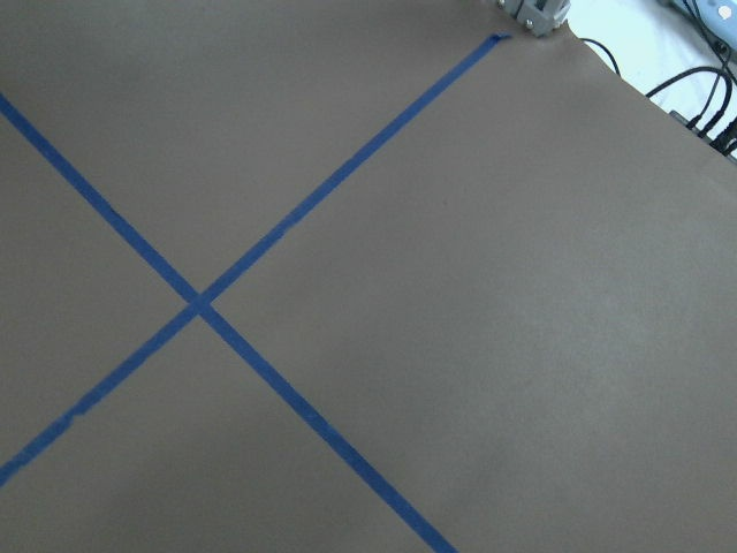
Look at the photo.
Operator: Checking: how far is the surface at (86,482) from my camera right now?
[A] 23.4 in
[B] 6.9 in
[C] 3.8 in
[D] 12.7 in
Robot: D
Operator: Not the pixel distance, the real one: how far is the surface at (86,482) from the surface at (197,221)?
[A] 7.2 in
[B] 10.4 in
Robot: A
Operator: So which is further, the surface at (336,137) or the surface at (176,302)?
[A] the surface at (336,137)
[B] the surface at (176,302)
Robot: A
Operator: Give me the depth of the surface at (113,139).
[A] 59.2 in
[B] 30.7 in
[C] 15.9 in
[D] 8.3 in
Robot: C
